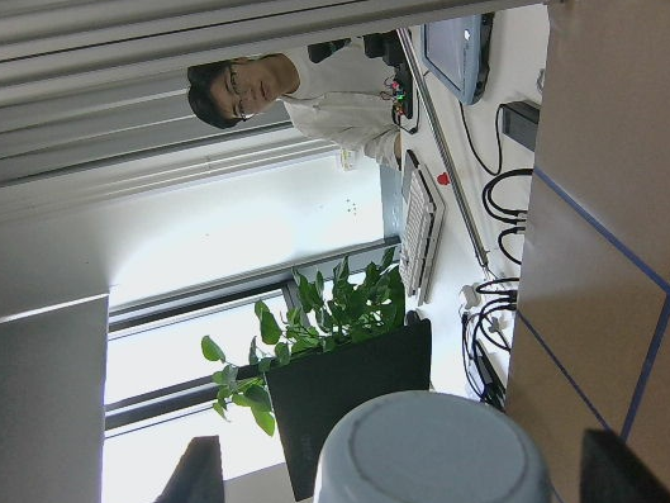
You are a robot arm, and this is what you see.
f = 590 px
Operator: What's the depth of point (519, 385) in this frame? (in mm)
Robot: That's 913 mm.
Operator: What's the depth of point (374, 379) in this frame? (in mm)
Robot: That's 1128 mm.
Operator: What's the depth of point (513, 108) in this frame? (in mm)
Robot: That's 820 mm.
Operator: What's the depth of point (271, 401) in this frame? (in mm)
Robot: That's 1075 mm.
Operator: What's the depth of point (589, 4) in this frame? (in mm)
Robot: That's 531 mm.
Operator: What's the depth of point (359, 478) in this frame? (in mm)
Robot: That's 137 mm.
